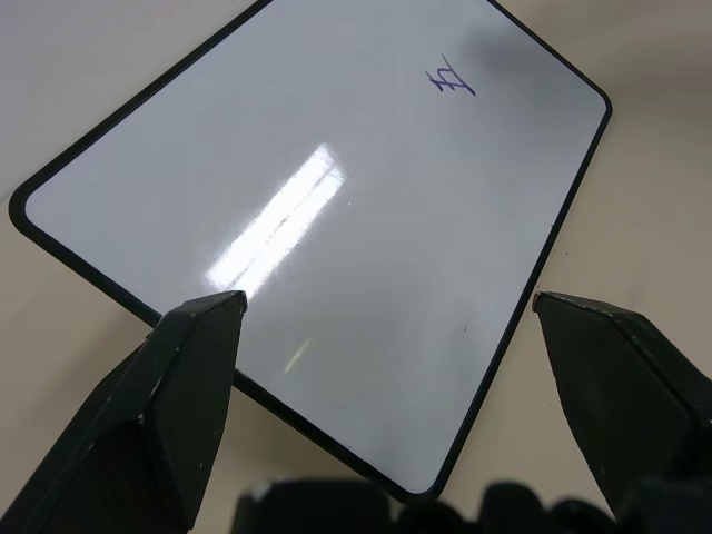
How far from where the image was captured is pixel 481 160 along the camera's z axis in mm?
235

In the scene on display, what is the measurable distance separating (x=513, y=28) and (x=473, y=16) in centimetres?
3.0

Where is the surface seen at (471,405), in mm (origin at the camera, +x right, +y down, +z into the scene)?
(49, 59, 188)

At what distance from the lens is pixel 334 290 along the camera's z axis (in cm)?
18.5

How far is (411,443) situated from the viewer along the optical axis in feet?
0.580

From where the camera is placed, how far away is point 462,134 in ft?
0.776

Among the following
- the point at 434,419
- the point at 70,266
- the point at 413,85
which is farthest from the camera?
the point at 413,85

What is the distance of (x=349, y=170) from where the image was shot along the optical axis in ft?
0.675

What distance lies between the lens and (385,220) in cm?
20.4

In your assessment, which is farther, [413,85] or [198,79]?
[413,85]

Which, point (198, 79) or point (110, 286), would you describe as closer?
point (110, 286)

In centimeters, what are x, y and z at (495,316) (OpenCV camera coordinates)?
(6.6, 2.3, 20.7)

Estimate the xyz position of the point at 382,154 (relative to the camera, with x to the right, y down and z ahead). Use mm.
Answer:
(13, -56, 215)

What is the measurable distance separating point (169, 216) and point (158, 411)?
0.413 feet

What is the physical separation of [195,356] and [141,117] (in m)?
0.144

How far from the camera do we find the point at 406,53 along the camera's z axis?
0.791 ft

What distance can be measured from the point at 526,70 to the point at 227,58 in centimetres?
18.1

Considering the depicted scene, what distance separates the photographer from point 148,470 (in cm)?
6.2

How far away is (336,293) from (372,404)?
0.048 m

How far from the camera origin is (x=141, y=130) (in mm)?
177

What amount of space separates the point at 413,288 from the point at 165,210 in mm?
109

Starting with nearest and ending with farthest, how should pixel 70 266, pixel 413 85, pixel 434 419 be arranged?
1. pixel 70 266
2. pixel 434 419
3. pixel 413 85
